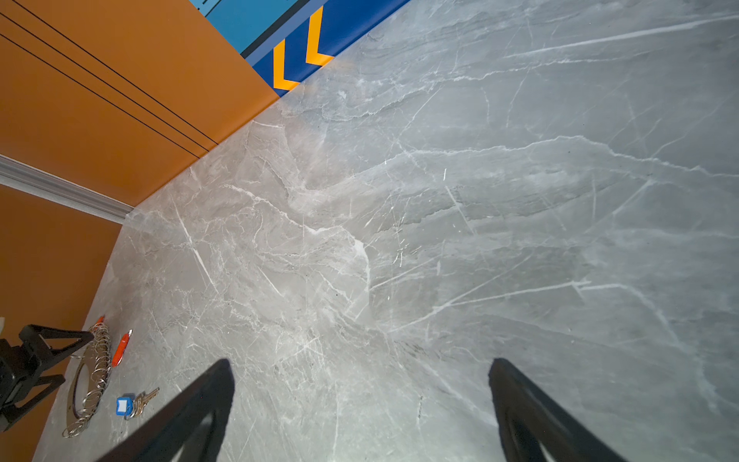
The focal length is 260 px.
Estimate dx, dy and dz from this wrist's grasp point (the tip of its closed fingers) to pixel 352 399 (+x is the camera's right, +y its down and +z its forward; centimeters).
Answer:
(-0.5, 8.3, 11.5)

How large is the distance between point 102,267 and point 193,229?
45.8 centimetres

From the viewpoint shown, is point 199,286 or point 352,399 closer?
point 352,399

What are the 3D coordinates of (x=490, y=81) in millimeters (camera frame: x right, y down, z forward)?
(128, -129, 253)

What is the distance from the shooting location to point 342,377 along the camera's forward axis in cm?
22.1

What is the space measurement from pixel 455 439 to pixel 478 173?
0.608 feet

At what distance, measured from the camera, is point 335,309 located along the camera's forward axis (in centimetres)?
25.0

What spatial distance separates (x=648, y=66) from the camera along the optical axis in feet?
0.61

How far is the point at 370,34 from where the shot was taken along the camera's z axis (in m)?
0.40

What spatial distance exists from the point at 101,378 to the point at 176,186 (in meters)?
0.36

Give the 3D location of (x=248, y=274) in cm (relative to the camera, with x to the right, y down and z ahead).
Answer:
(-14.7, 6.3, 34.0)

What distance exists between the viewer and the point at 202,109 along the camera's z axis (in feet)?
1.77

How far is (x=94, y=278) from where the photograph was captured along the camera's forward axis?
2.214ft

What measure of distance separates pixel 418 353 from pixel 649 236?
0.16m

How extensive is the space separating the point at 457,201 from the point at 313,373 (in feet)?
0.64

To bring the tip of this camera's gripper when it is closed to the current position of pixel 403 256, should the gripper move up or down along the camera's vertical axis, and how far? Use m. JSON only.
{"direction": "up", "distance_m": 0.022}

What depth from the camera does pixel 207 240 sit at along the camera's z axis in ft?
1.41

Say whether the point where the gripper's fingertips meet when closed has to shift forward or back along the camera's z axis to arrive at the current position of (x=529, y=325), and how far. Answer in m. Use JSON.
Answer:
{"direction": "forward", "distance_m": 0.073}

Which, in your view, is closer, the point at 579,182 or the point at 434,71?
the point at 579,182

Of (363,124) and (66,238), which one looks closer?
(363,124)

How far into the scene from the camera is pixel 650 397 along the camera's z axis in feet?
0.43

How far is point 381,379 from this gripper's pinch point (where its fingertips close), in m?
0.13

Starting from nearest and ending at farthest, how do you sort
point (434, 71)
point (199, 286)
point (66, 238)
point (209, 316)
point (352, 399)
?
point (352, 399) < point (434, 71) < point (209, 316) < point (199, 286) < point (66, 238)

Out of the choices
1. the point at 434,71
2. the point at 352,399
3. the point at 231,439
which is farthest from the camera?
the point at 434,71

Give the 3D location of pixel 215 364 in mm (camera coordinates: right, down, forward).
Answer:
(-50, 45, 89)

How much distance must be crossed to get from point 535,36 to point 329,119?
249mm

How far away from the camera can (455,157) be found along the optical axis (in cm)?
24.2
